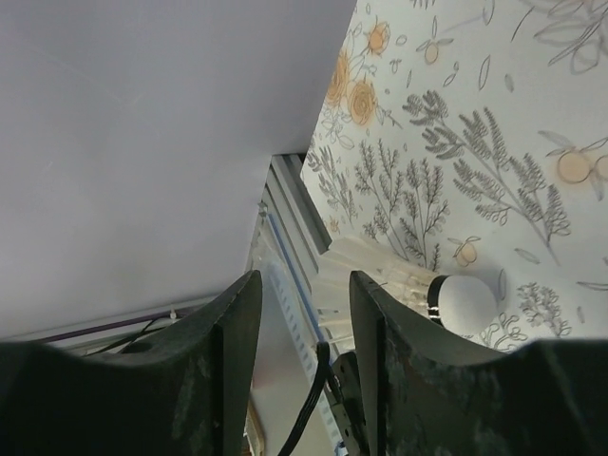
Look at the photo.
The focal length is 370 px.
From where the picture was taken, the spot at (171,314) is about 54.5 cm away.
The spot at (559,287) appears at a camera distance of 14.1 cm.
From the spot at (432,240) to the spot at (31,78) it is 28.4 cm.
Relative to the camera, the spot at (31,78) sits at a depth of 25.3 cm.
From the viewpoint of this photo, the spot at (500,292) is 16.5 cm away.
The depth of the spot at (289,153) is 40.3 cm.
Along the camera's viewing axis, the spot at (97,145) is 31.1 cm out.
